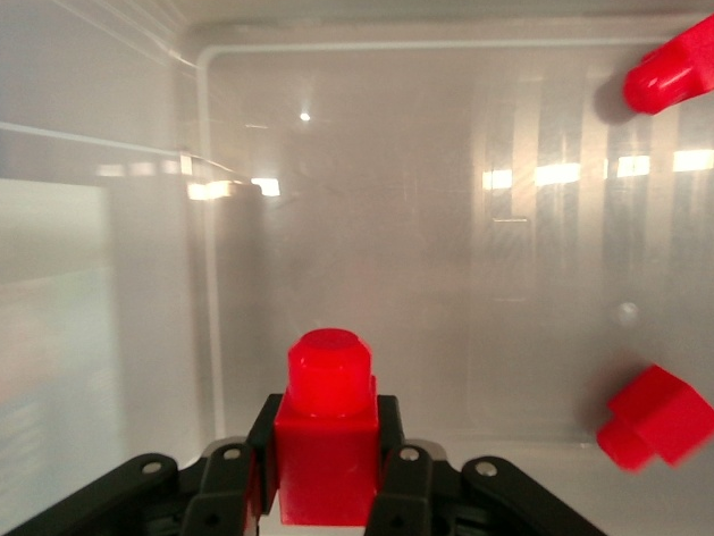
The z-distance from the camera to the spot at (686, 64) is 8 inches.
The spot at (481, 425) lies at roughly 10 inches from the camera.
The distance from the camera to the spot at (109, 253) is 11 inches.
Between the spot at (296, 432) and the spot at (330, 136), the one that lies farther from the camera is the spot at (330, 136).
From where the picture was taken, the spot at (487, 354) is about 10 inches away.
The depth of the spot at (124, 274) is 11 inches.
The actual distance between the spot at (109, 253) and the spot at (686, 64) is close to 13 inches.
